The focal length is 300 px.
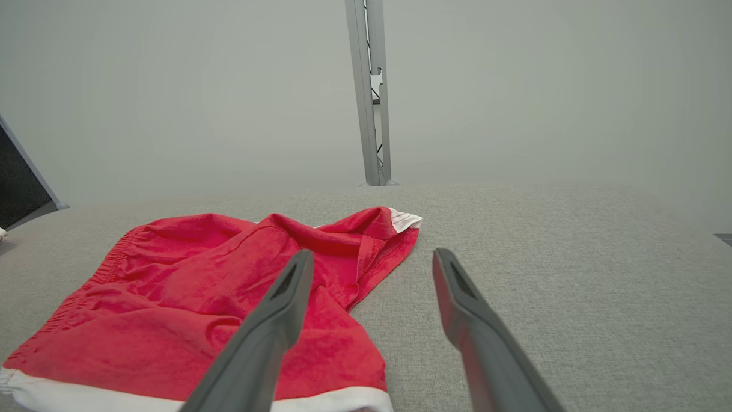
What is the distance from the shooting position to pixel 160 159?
2.631 ft

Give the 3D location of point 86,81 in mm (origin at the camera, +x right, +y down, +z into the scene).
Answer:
(-673, -300, 717)

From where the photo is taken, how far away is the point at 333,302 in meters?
0.227

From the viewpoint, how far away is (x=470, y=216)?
353 mm

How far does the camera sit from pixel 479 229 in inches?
12.71

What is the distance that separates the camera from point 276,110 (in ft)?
2.332

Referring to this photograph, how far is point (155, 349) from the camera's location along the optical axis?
0.623 ft

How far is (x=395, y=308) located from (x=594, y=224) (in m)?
0.251

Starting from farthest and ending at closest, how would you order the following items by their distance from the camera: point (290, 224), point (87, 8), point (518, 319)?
1. point (87, 8)
2. point (290, 224)
3. point (518, 319)

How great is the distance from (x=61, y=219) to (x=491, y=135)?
0.839m

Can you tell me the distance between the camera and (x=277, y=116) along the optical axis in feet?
2.359

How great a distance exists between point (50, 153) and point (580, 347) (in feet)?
4.066

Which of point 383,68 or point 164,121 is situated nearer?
point 383,68

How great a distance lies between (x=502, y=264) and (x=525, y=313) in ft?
0.191

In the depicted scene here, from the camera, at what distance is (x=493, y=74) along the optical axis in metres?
0.631

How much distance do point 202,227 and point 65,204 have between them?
0.956 metres

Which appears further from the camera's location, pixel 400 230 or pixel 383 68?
pixel 383 68

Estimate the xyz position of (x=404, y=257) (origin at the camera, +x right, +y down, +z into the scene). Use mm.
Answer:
(36, 50, 283)

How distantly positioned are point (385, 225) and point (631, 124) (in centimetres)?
69.2

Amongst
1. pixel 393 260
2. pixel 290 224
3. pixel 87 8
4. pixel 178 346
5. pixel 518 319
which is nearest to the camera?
pixel 178 346

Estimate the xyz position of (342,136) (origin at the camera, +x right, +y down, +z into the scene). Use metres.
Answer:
(-0.058, -0.163, 0.726)

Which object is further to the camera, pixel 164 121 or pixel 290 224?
pixel 164 121

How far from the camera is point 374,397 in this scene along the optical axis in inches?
6.08
